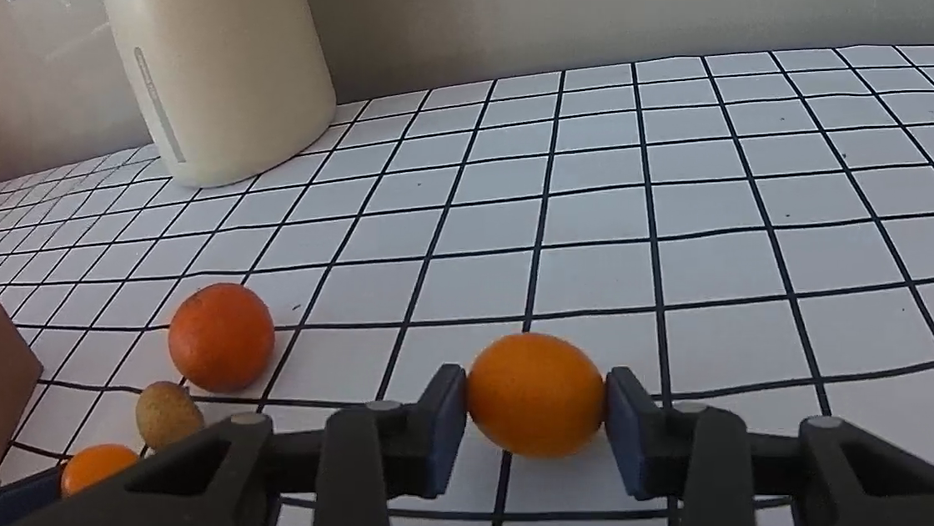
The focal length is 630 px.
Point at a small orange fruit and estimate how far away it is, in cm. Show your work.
Position in the image: (534, 391)
Edge pixels: (536, 333), (536, 457)
Apparent span = 457 - 333 = 124 px
True span ≈ 2.8 cm
Depth = focal length * true span / apparent span = 630 * 2.8 / 124 = 14.2 cm
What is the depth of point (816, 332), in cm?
18.9
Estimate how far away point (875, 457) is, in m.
0.076
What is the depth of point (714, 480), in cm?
7.3
